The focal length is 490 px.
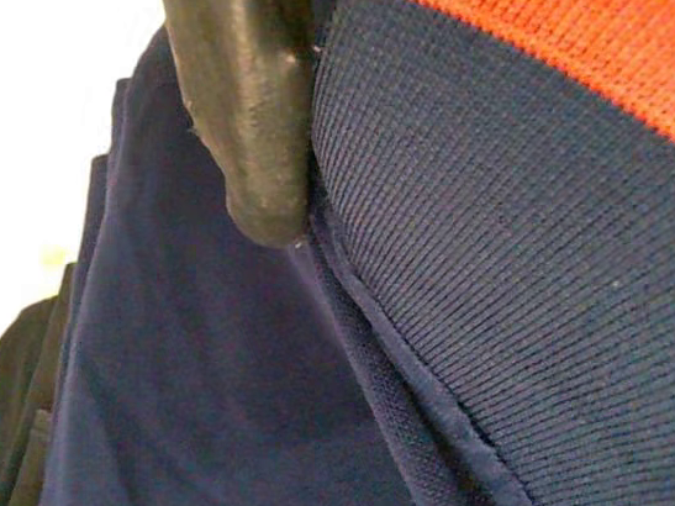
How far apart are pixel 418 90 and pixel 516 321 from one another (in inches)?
1.19

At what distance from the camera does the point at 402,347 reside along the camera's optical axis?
0.072 metres

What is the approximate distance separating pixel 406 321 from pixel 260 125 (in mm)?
34

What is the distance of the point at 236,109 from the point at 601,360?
54 mm

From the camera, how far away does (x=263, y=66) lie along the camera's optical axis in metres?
0.062

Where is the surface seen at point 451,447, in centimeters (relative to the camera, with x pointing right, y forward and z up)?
(1.6, 6.9, -2.8)

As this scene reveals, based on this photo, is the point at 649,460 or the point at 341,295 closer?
the point at 649,460

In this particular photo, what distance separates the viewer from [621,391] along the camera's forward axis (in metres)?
0.057

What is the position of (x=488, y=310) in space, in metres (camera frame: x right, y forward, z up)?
(0.019, 0.063, -0.007)

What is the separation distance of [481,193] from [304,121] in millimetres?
25

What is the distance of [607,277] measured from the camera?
0.184ft

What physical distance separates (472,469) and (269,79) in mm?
59

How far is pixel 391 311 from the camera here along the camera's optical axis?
72 millimetres

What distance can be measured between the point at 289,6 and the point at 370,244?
0.032m

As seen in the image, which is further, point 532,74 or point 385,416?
point 385,416

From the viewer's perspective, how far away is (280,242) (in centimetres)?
8.5

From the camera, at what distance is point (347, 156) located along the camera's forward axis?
6.4cm

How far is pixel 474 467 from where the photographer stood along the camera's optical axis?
0.225 ft

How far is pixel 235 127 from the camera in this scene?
67mm

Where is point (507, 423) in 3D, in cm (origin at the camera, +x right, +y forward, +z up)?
(2.3, 6.6, -2.3)
